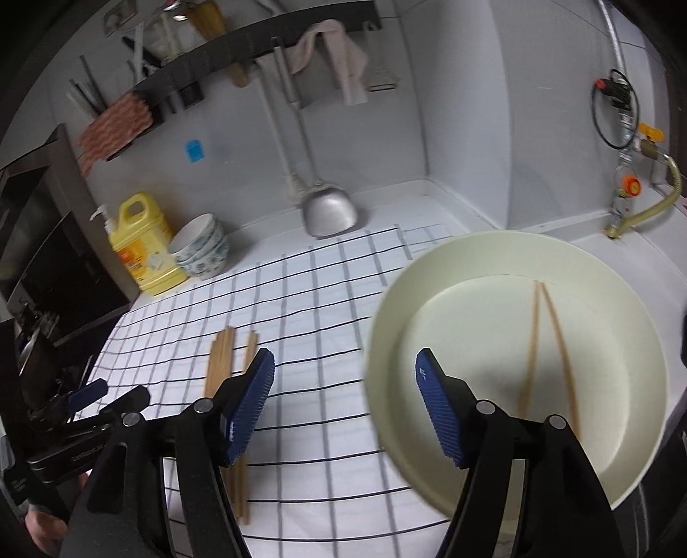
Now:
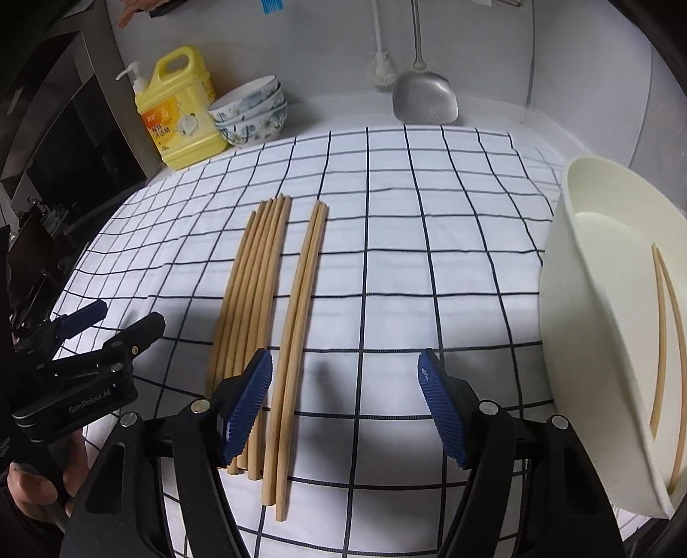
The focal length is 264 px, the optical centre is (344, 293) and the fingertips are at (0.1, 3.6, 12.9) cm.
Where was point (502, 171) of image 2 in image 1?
[387, 267]
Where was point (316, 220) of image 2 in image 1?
[251, 345]
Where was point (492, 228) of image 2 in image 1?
[368, 328]
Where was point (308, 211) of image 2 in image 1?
[246, 339]
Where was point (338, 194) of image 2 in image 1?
[265, 322]
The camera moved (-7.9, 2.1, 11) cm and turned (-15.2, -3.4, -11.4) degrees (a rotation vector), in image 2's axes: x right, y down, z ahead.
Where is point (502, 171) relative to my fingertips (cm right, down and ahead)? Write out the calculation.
In image 1: (387, 267)
Lens distortion: too large to triangulate
Depth: about 23.4 cm
Right of the camera: about 17.6 cm
Down from the camera: about -13.7 cm
Offset = (right, down, depth) - fingertips = (17.6, -13.7, 23.4) - (0.1, 3.6, 12.9) = (17.5, -17.3, 10.5) cm
Would the fingertips close on that exact spot? no
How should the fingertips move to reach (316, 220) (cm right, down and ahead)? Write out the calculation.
In image 1: (251, 345)
Lens distortion: too large to triangulate
Depth: about 21.8 cm
Right of the camera: about -2.4 cm
Down from the camera: about -6.2 cm
Offset = (right, down, depth) - fingertips = (-2.4, -6.2, 21.8) - (0.1, 3.6, 12.9) = (-2.5, -9.8, 8.9) cm
Would the fingertips close on that exact spot? no
